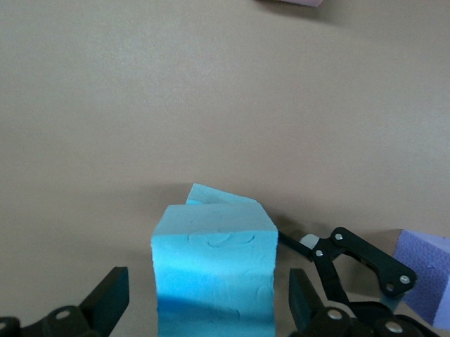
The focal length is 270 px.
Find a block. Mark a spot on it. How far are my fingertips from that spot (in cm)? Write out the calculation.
Where the fingertips would meet: pixel (210, 274), depth ~ 16.4 cm
Block: pixel (424, 252), depth ~ 22.9 cm
Ahead = object depth - fingertip depth = 22.9 - 16.4 = 6.5 cm
Right of the fingertips ~ 17.7 cm
Down from the fingertips ~ 0.6 cm
Straight-line distance = sqrt(ahead**2 + right**2 + down**2) = sqrt(6.5**2 + 17.7**2 + 0.6**2) = 18.9 cm
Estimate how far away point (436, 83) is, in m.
0.241
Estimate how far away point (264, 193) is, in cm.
24.9
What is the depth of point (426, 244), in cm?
22.8
